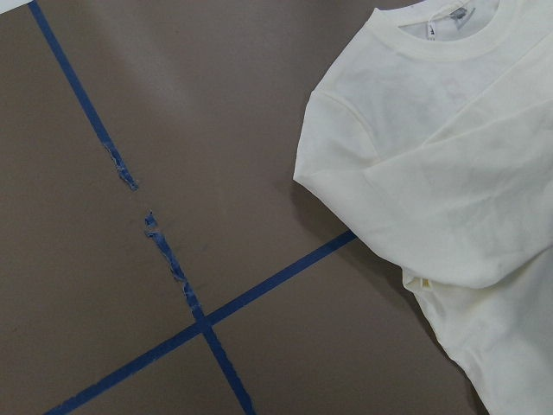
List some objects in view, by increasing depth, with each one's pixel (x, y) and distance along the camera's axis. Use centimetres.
1. blue tape: [131, 367], 34.5 cm
2. blue tape: [212, 341], 35.3 cm
3. white shirt: [430, 135], 41.7 cm

